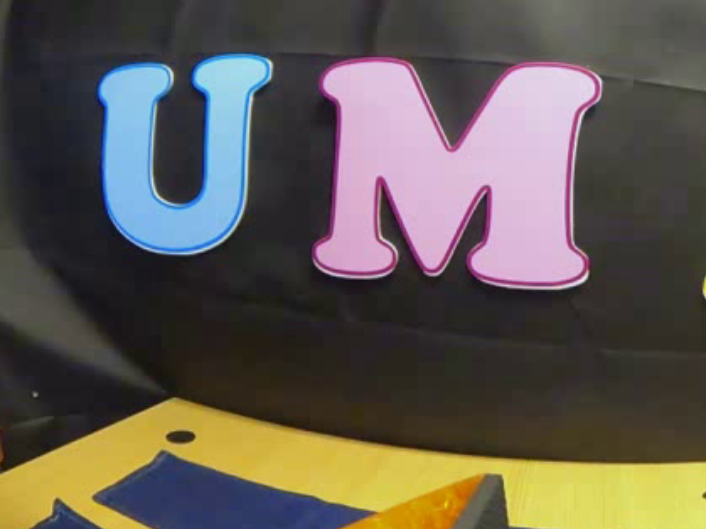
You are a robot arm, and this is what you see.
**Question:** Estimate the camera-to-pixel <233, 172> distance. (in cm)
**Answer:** From the lens, pixel <233, 172> is about 80.0 cm away.

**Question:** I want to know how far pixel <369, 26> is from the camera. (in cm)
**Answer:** The distance from the camera to pixel <369, 26> is 69.1 cm.

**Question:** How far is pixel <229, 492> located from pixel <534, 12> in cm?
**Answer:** The distance separating pixel <229, 492> and pixel <534, 12> is roughly 83.5 cm.

